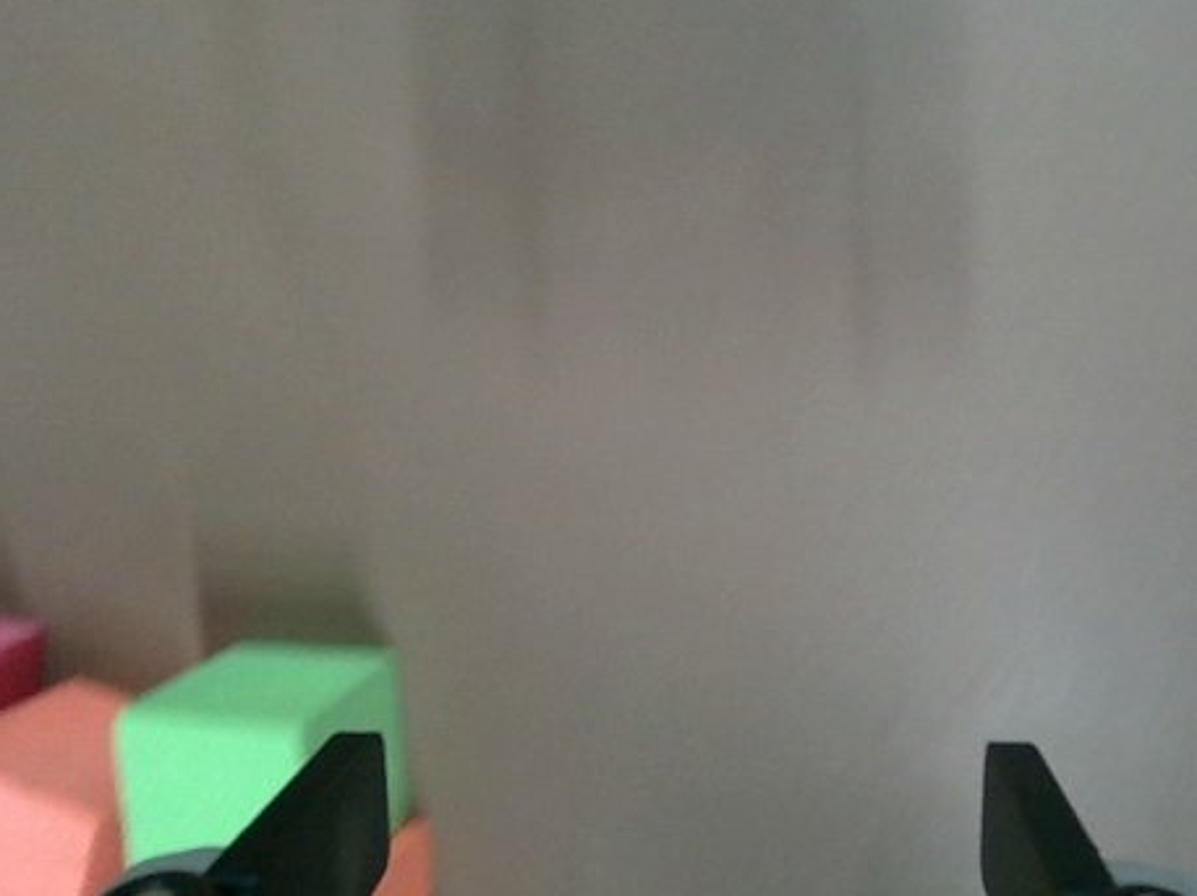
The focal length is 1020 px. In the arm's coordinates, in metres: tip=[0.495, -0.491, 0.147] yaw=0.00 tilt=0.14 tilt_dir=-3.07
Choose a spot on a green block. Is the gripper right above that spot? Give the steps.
Green block: at (210, 745)
Spot straight below the gripper: (787, 561)
Gap right in the image: about -0.162 m
Gap up in the image: about -0.044 m
Image right, in the arm's axes = (cos(yaw), sin(yaw)) = (cos(0.00), sin(0.00)) = (1.000, 0.000)
Image up, in the arm's axes = (-sin(yaw), cos(yaw)) = (0.000, 1.000)
Move = gap right * image right + gap up * image up = -0.162 * (1.000, 0.000) + (-0.044) * (0.000, 1.000) = (-0.162, -0.044) m
Target = tip + move = (0.495, -0.491) + (-0.162, -0.044) = (0.333, -0.535) m
Length of the move = sqrt((-0.162)^2 + (-0.044)^2) = 0.168 m
Lined up (within 0.02 m)? 0.168 >= 0.02, so no
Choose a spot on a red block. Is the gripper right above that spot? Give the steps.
Red block: at (14, 818)
Spot straight below the gripper: (787, 561)
Gap right in the image: about -0.231 m
Gap up in the image: about -0.071 m
Image right, in the arm's axes = (cos(yaw), sin(yaw)) = (cos(0.00), sin(0.00)) = (1.000, 0.000)
Image up, in the arm's axes = (-sin(yaw), cos(yaw)) = (0.000, 1.000)
Move = gap right * image right + gap up * image up = -0.231 * (1.000, 0.000) + (-0.071) * (0.000, 1.000) = (-0.231, -0.071) m
Target = tip + move = (0.495, -0.491) + (-0.231, -0.071) = (0.264, -0.562) m
Length of the move = sqrt((-0.231)^2 + (-0.071)^2) = 0.242 m
Lined up (within 0.02 m)? 0.242 >= 0.02, so no
